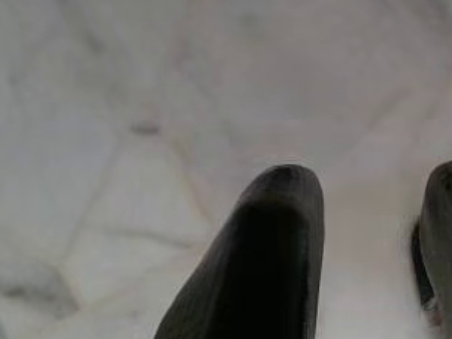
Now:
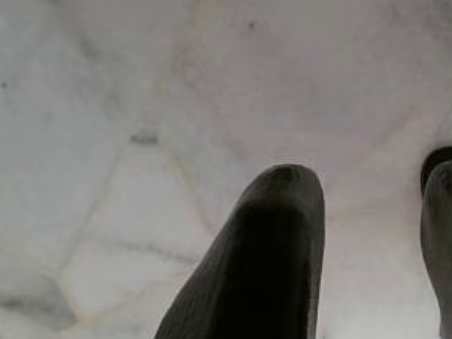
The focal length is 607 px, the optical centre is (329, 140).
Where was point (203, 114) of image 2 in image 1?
[201, 104]
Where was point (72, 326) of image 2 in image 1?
[73, 313]
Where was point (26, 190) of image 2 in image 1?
[30, 181]
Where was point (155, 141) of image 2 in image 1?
[155, 131]
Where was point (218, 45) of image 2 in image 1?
[216, 38]
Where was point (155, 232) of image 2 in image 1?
[155, 219]
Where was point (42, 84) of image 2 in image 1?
[48, 79]
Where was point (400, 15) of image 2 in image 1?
[389, 5]
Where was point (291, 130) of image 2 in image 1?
[286, 117]
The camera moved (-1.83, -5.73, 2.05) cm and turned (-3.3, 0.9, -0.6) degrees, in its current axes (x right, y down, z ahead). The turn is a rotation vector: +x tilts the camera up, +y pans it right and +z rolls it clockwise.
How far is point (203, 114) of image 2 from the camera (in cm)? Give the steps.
Same point in image 1: (201, 104)
Lens distortion: small
With the camera's turn undone = (201, 104) rotated by (3.3, -0.9, 0.6) degrees = (191, 67)
Disparity in y = 67 - 114 = -47 px
Pixels from centre = 67 - 140 = -73 px
Depth = (focal length × move down - pixels from centre × move ahead) / disparity = (607 × (-5.73) - (-73) × 2.05) / (-47) = (-3478.11 - (-149.65)) / (-47) = -3328.46 / (-47) = 70.8 cm
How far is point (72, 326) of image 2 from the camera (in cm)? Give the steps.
Same point in image 1: (73, 313)
Lens distortion: small
With the camera's turn undone = (73, 313) rotated by (3.3, -0.9, 0.6) degrees = (64, 274)
Disparity in y = 274 - 326 = -52 px
Pixels from centre = 274 - 140 = 134 px
Depth = (focal length × move down - pixels from centre × move ahead) / disparity = (607 × (-5.73) - 134 × 2.05) / (-52) = (-3478.11 - 274.7) / (-52) = -3752.81 / (-52) = 72.2 cm
